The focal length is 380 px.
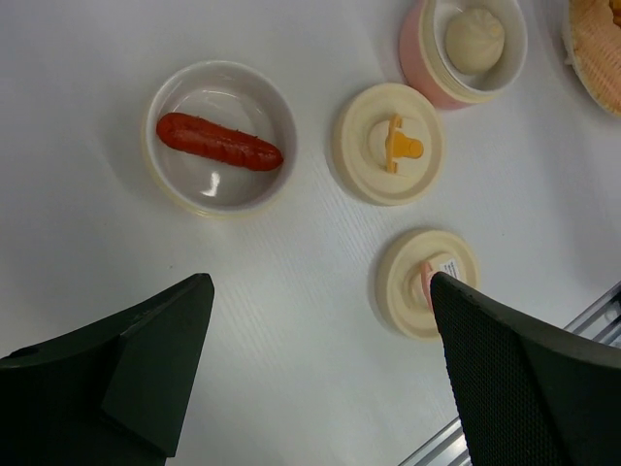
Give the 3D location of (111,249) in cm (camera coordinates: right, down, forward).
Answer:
(-16.0, 1.2, 29.5)

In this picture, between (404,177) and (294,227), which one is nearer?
(294,227)

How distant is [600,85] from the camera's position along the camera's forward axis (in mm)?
468

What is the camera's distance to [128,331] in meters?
0.088

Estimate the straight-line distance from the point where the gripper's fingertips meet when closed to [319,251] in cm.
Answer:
20.8

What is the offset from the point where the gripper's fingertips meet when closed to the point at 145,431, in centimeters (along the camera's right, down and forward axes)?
(-4.4, 3.1, -5.5)

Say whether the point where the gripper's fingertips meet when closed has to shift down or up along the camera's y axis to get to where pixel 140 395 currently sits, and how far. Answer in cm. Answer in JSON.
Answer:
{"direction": "down", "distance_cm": 2.1}

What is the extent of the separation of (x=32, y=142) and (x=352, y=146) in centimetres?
25.3

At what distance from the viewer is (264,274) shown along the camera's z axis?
340 mm

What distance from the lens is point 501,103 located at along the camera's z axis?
0.424 metres

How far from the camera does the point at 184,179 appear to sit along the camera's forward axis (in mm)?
308

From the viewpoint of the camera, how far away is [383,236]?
380 mm

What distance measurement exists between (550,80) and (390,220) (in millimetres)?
276

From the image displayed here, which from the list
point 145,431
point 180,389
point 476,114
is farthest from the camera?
point 476,114

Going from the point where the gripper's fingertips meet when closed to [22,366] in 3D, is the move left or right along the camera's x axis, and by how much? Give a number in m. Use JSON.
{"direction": "left", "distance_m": 0.047}

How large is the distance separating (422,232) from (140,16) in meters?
0.310

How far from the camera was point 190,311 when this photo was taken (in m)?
0.126

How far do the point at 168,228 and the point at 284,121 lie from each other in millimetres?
128

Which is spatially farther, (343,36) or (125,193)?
(343,36)

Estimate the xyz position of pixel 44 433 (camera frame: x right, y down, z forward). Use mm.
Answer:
(-46, 34, 64)

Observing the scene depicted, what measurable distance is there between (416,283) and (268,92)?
227 millimetres

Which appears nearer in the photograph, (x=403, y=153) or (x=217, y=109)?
(x=217, y=109)

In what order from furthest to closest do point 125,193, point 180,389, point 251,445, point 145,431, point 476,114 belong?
point 476,114, point 251,445, point 125,193, point 180,389, point 145,431

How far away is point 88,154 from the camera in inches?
11.28

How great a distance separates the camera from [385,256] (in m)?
0.379

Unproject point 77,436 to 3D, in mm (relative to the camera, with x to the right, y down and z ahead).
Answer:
(-45, 38, 71)

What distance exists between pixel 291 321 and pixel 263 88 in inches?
7.98
